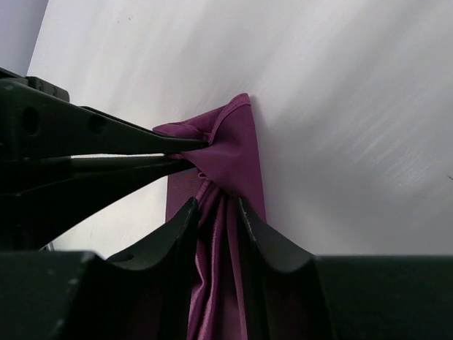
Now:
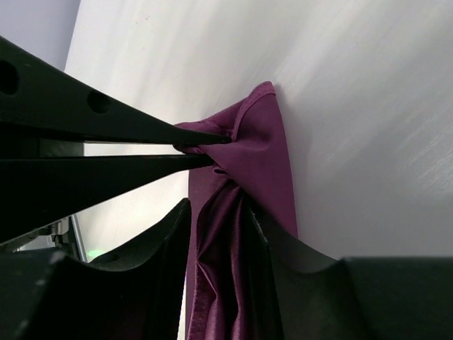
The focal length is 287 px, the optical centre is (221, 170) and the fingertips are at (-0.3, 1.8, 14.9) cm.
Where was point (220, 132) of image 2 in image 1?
[199, 136]
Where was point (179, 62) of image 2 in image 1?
[160, 64]
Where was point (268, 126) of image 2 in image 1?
[243, 133]
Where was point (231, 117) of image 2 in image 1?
[210, 122]
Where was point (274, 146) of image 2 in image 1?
[247, 151]
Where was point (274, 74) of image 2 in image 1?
[249, 85]
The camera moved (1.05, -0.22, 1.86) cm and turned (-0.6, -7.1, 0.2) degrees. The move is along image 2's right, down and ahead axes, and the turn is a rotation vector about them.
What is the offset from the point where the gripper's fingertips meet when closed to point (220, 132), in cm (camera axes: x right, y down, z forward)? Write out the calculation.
In image 1: (199, 136)
Lens distortion: small, but the point shifts too little to triangulate reliably
Estimated depth ≈ 16.8 cm
Right of the camera = (x - centre x) × depth / focal length = (220 - 221) × 16.8 / 287 = -0.1 cm
Down from the camera = (y - centre y) × depth / focal length = (132 - 170) × 16.8 / 287 = -2.2 cm
Offset = (right, down, depth) - fingertips = (-0.1, -2.2, 16.8) - (-0.3, 1.8, 14.9) = (0.2, -4.0, 1.9) cm
Between the fingers? no
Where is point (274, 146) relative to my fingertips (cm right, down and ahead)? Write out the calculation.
In image 1: (247, 151)
Lens distortion: small
Corrected for the turn = (247, 151) rotated by (0.6, 7.1, -0.2) degrees = (283, 147)
Shift in x = 283 - 274 = 9 px, too small to triangulate
Estimated depth ≈ 13.8 cm
Right of the camera = (x - centre x) × depth / focal length = (274 - 221) × 13.8 / 287 = 2.5 cm
Down from the camera = (y - centre y) × depth / focal length = (146 - 170) × 13.8 / 287 = -1.2 cm
Offset = (right, down, depth) - fingertips = (2.5, -1.2, 13.8) - (-0.3, 1.8, 14.9) = (2.8, -3.0, -1.1) cm
Between the fingers? no
